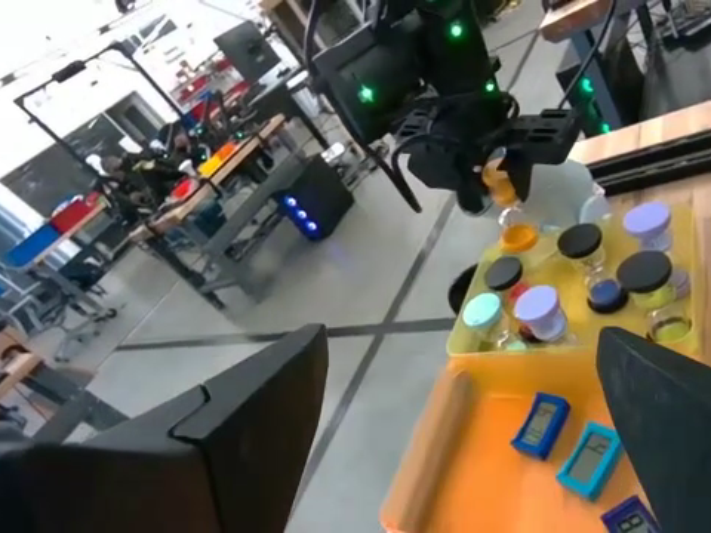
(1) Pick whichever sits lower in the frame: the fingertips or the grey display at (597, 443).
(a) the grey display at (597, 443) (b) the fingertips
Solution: a
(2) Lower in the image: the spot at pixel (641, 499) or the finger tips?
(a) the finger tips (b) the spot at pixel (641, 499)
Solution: b
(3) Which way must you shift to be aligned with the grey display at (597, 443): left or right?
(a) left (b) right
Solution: b
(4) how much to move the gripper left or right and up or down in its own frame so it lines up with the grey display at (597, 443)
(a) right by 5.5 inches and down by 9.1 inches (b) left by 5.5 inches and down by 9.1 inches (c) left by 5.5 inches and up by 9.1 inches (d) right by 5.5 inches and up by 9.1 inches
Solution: a
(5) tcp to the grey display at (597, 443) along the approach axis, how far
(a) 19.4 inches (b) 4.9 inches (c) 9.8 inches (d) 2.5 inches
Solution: c
